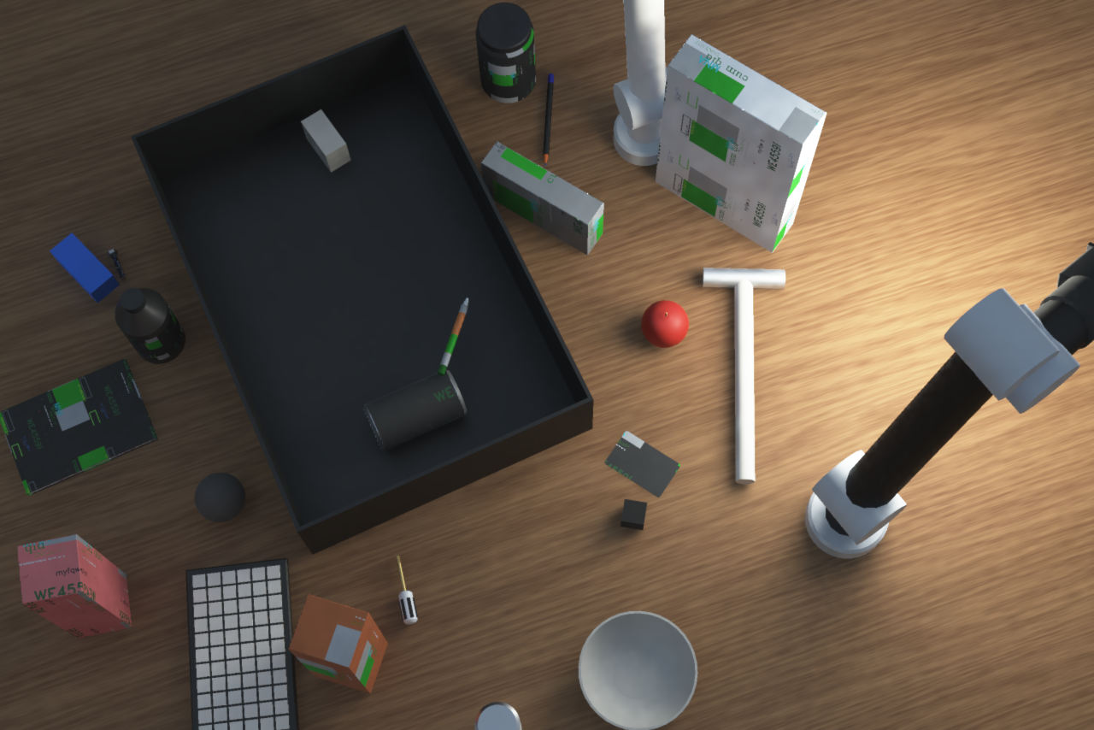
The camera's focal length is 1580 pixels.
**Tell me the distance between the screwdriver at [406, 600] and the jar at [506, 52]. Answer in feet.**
2.4

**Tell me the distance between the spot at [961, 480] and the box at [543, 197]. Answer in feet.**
2.2

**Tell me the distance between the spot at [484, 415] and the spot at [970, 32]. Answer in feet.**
3.0

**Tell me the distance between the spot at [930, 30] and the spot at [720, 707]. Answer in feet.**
3.4

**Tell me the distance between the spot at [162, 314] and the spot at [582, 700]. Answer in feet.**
2.4

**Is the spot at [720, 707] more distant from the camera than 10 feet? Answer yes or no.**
no

